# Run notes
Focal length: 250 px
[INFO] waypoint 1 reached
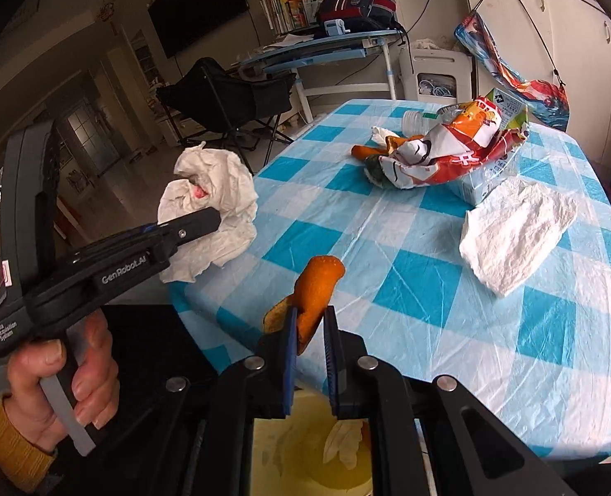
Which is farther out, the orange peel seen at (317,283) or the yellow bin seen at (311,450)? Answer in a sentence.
My answer is the yellow bin.
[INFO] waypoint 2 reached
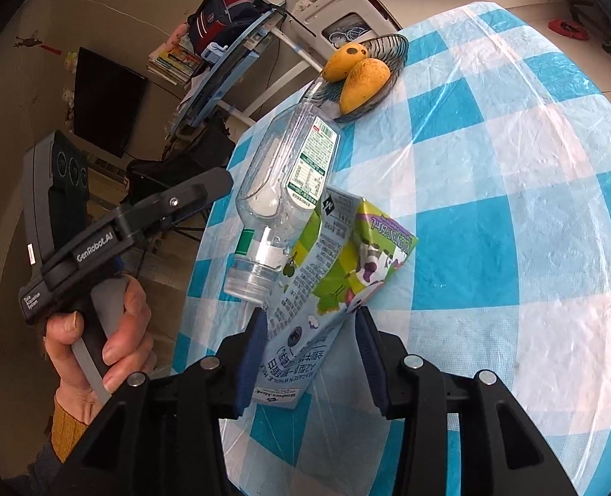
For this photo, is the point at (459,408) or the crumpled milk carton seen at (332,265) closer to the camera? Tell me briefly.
the point at (459,408)
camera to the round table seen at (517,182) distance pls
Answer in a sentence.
The camera is 9.3 cm from the round table seen at (517,182).
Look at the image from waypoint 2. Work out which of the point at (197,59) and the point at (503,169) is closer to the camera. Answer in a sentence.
The point at (503,169) is nearer the lens.
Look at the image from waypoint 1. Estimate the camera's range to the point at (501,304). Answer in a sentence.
It's about 13.5 cm away.
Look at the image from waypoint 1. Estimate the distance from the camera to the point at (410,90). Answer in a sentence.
The point at (410,90) sits about 102.3 cm away.
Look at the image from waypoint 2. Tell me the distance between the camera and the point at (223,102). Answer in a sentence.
The point at (223,102) sits about 129.0 cm away.
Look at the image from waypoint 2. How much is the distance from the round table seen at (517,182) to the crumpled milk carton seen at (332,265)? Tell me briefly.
Roughly 11.0 cm.
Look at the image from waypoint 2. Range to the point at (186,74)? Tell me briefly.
Maybe 110.1 cm.
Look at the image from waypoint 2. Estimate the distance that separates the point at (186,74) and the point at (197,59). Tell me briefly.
Straight line: 11.4 cm.
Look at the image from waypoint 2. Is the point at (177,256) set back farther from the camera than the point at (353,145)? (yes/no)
yes
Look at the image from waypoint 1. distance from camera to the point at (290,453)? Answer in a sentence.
It's about 36.8 cm away.
